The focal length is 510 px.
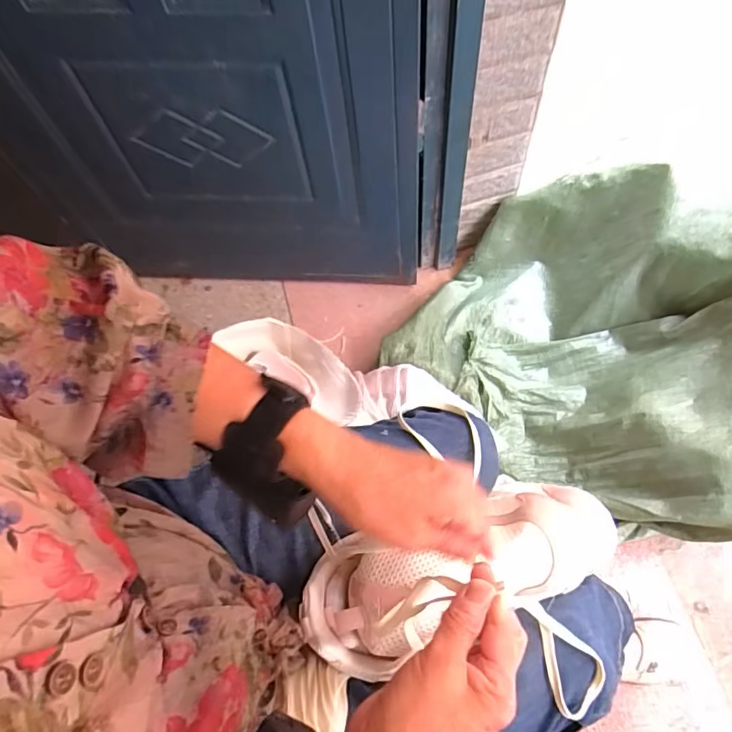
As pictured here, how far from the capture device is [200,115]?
29.86 inches

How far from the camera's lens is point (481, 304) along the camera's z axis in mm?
1009

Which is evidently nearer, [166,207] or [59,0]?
[59,0]

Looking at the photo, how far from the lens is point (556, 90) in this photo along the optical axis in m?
1.050

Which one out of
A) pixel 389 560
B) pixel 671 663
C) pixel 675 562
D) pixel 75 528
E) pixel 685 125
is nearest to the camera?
pixel 75 528

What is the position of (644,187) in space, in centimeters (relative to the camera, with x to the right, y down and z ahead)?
(47.1, -29.8, 84.6)

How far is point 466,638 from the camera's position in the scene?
257mm

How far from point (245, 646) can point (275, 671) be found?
0.049 metres

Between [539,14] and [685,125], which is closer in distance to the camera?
[539,14]

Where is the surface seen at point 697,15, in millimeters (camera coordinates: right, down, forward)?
(613, -641, 945)

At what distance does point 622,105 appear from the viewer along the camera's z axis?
3.523 feet

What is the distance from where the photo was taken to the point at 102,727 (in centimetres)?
19.6

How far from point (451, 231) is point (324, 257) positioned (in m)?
0.252

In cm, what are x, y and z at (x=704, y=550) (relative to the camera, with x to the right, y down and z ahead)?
(59.6, 32.5, 82.2)

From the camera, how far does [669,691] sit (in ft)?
2.321

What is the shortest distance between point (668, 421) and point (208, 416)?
0.707 metres

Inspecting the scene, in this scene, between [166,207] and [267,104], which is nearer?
[267,104]

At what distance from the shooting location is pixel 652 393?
0.773m

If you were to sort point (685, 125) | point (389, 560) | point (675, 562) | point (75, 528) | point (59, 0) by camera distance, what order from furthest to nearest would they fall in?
point (685, 125), point (675, 562), point (59, 0), point (389, 560), point (75, 528)

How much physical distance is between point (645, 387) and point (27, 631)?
83.5 centimetres

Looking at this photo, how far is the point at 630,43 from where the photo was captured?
3.191ft

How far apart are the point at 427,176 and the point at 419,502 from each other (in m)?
0.720

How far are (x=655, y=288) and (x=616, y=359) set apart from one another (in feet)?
0.443
